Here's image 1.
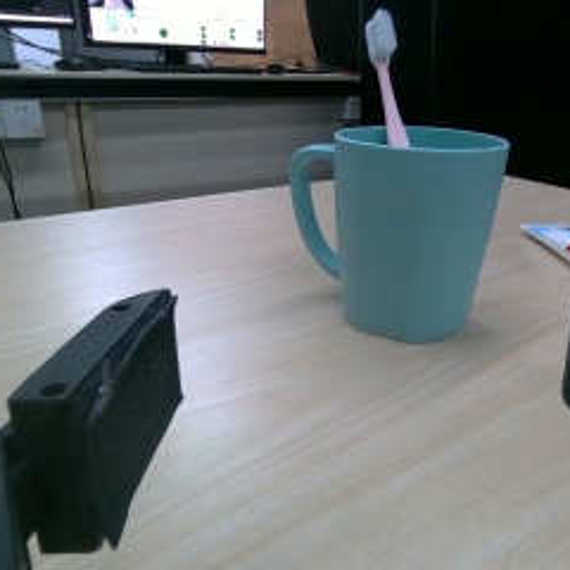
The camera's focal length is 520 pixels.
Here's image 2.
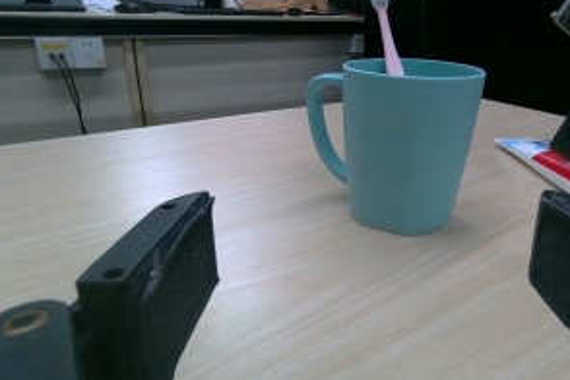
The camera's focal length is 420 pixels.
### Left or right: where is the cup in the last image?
right

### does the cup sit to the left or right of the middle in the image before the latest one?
right

